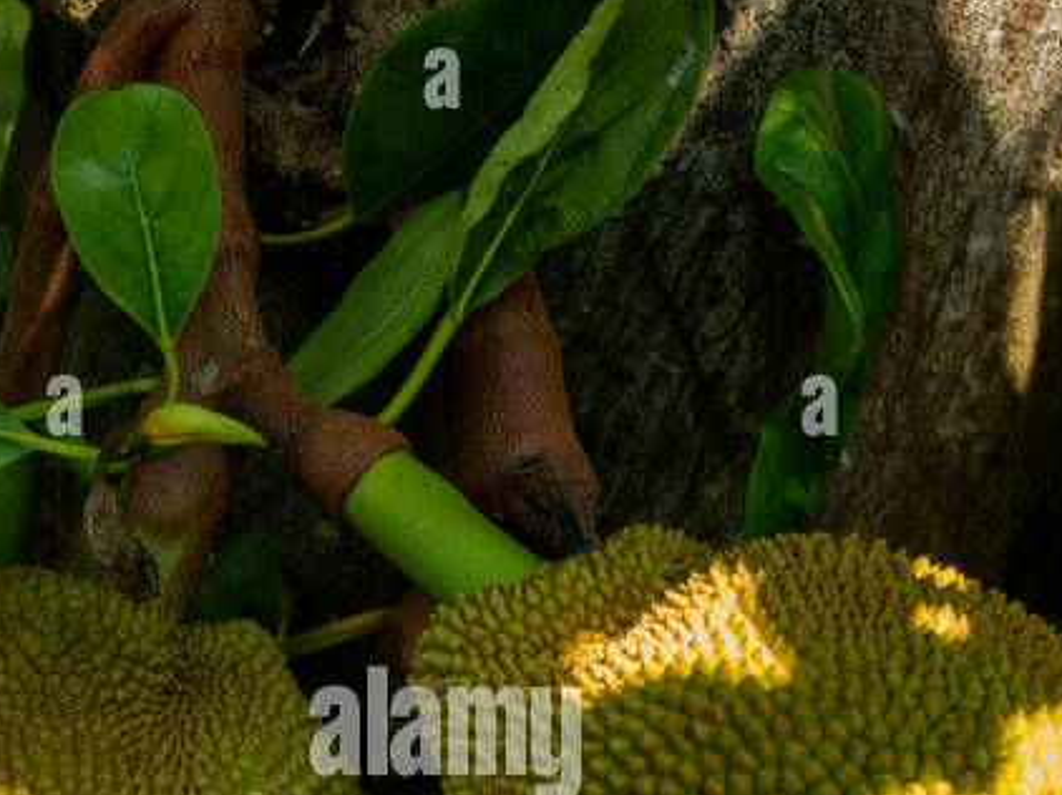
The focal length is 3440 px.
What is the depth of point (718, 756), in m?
0.854
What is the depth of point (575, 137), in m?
0.922
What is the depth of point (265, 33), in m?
0.961
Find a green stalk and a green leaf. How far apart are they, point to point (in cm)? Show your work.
Green stalk: at (431, 529), depth ≈ 90.7 cm
Green leaf: at (851, 257), depth ≈ 95.0 cm
Difference in the image plane ≈ 14.0 cm
Depth difference = 95.0 − 90.7 = 4.3 cm
Straight-line distance = √(difference in the image plane² + depth difference²) = √(14.0² + 4.3²) = 14.6 cm
